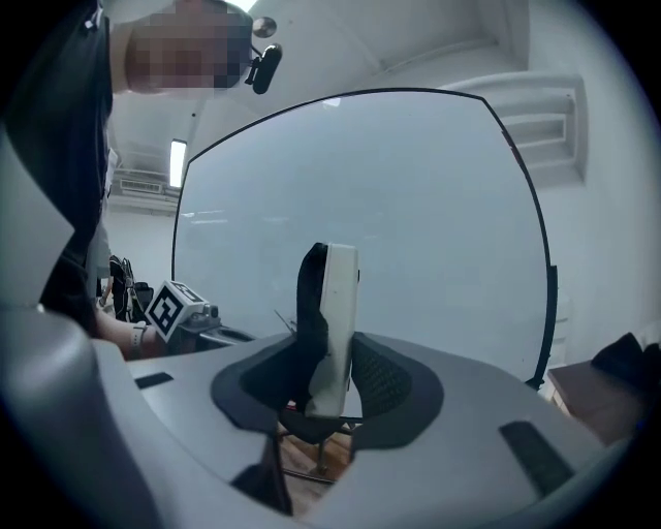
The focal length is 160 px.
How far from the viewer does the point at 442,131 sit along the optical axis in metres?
0.28

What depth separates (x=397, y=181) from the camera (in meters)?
0.30

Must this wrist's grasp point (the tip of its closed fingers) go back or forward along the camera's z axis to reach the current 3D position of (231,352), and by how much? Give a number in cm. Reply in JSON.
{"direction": "back", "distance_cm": 5.0}

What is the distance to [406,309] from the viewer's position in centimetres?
28.2

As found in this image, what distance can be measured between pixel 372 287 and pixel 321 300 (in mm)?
223

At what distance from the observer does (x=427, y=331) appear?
0.27 meters

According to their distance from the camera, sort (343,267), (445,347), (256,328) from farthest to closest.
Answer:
1. (256,328)
2. (445,347)
3. (343,267)

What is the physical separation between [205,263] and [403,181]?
0.59 metres

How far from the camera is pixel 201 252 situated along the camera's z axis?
415mm

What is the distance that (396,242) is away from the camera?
0.971 feet

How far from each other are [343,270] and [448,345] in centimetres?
33.0

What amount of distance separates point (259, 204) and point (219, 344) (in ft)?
1.09

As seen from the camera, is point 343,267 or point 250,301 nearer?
point 343,267

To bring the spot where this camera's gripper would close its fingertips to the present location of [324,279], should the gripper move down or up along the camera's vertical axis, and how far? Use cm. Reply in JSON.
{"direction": "up", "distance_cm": 4.1}

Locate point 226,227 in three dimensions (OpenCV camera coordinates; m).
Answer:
(-0.300, -0.093, 0.395)

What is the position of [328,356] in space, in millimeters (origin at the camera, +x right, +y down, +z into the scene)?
(-1, 62, 90)

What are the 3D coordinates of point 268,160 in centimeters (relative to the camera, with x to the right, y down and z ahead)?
(-17.8, -28.1, 38.0)

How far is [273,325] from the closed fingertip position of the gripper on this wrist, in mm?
284

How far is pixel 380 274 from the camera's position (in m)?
0.30

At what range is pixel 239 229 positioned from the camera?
1.254 feet

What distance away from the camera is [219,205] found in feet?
1.35

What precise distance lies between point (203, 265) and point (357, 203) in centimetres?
48.3

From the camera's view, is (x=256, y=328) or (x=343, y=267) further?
(x=256, y=328)

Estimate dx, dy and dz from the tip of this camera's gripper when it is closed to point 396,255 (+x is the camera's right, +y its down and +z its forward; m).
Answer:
(0.135, -0.062, 0.188)

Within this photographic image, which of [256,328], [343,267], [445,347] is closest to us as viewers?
[343,267]

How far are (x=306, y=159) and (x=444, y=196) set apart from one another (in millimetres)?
336

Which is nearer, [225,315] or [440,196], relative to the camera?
[440,196]
